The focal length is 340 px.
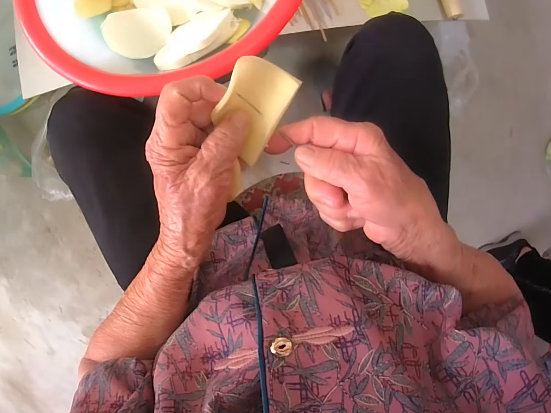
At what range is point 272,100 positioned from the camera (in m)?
0.230

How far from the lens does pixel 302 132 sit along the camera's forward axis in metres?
0.240

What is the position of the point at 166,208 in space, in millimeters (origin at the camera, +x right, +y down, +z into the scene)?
(-75, 2, 225)

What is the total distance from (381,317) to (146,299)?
7.36 inches

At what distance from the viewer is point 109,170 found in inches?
12.27

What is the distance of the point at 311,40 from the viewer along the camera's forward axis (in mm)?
697

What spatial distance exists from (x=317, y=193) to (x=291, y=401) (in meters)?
0.142

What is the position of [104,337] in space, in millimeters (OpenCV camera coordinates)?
(-148, 125, 262)

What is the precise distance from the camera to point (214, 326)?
0.228m

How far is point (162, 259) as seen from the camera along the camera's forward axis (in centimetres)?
24.8

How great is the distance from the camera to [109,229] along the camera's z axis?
333mm

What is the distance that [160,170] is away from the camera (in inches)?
8.34

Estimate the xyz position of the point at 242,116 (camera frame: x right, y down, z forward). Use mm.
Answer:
(-23, -64, 232)

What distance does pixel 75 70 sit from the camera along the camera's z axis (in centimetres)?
29.4

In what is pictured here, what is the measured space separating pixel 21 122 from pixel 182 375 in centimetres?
80.8
